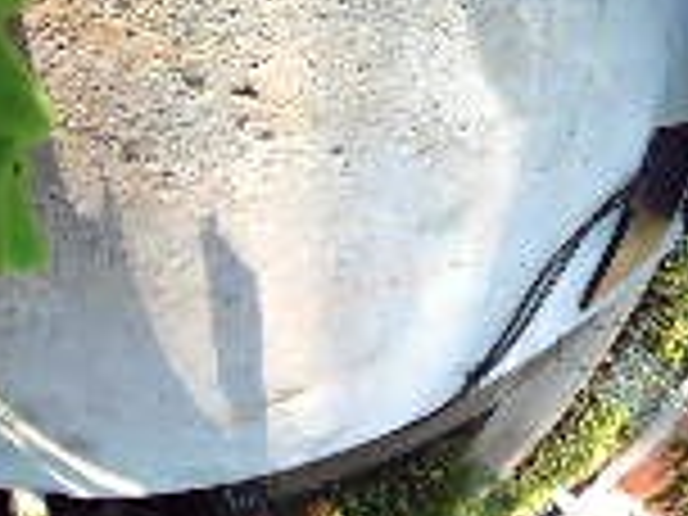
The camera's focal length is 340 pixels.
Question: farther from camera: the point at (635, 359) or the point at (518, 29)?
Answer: The point at (635, 359)

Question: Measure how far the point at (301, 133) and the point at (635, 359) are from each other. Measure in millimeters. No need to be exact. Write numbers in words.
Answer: Four thousand nine hundred thirty-three millimetres

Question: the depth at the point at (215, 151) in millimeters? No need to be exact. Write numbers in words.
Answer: One hundred six millimetres

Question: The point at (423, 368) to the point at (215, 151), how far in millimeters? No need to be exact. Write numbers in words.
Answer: Two hundred twenty-three millimetres

